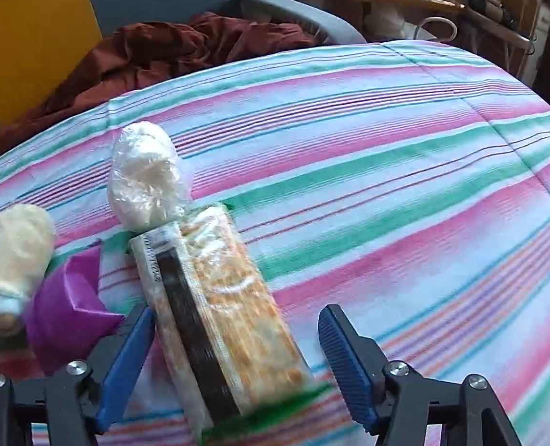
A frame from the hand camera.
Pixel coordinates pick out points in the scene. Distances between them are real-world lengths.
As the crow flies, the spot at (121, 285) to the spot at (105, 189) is 0.079 metres.
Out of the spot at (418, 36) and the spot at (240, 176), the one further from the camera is the spot at (418, 36).
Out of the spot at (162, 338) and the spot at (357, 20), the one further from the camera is the spot at (357, 20).
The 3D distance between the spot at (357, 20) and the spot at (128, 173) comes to 0.725 metres.
